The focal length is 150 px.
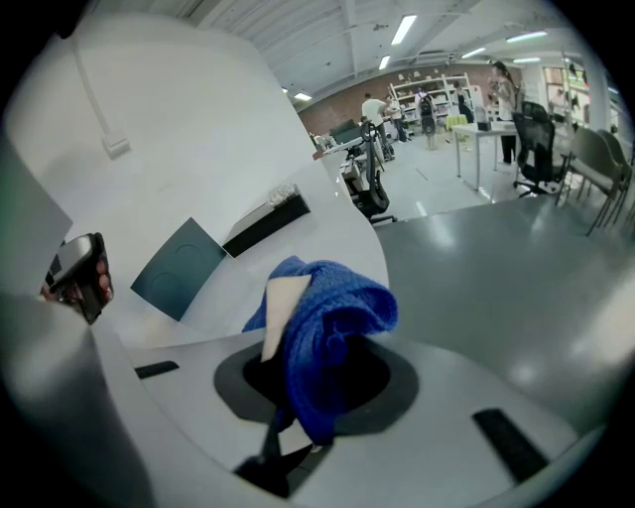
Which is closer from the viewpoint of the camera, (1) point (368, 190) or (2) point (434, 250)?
(2) point (434, 250)

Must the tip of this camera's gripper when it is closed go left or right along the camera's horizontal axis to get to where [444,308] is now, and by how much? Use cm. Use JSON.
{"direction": "right", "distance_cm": 66.5}

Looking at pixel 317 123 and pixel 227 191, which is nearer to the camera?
pixel 227 191

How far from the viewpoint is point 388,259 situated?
1.02 meters

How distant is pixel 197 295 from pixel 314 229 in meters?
0.36

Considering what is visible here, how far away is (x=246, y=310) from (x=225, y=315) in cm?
5.7

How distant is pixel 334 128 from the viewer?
2933 mm

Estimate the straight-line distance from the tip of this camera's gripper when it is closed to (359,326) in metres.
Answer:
0.04

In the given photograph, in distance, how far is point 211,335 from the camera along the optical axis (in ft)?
0.69

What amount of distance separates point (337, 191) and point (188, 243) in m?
0.42

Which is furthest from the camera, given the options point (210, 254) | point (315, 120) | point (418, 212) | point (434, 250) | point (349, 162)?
point (315, 120)

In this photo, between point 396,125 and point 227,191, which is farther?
point 396,125

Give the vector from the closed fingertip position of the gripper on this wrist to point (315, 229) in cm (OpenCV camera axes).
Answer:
(0.1, -9.4, 17.6)

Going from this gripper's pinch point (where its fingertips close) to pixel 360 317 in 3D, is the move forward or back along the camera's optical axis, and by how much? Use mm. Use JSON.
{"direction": "back", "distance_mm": 25}

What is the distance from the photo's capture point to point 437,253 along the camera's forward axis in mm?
842

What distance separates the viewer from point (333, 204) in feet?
1.05

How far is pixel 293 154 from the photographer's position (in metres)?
1.27

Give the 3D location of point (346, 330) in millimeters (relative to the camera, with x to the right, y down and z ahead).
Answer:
(17, 47, 82)

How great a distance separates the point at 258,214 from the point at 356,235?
262 mm

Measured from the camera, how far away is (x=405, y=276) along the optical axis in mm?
862

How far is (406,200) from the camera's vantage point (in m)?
1.78

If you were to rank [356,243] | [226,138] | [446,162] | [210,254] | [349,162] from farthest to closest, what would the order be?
1. [446,162]
2. [349,162]
3. [226,138]
4. [210,254]
5. [356,243]

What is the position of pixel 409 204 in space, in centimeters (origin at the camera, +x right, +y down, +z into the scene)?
(116.8, -59.6, 170.4)

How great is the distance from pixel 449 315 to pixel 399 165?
312.4 cm

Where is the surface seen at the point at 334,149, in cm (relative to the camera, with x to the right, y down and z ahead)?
(40.1, -243.4, 316.2)

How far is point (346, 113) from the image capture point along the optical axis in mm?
3972

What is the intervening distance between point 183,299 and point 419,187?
8.643 ft
